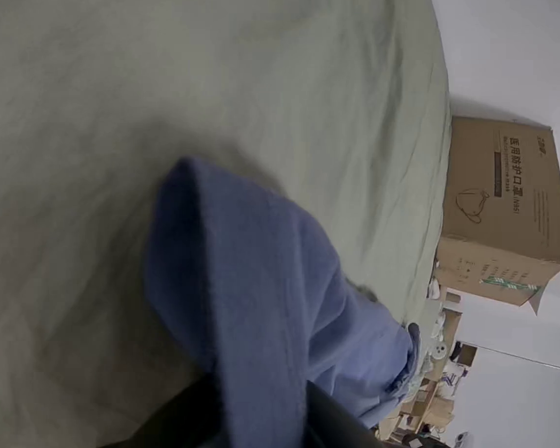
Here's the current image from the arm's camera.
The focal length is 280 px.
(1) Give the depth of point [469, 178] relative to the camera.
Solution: That's 88.4 centimetres.
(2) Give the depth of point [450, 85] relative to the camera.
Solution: That's 90.5 centimetres.
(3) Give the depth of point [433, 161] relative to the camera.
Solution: That's 48.2 centimetres.
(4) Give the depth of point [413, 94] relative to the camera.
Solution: That's 30.0 centimetres.
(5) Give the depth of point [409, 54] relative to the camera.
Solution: That's 27.9 centimetres.
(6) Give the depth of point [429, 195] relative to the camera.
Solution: That's 46.1 centimetres.
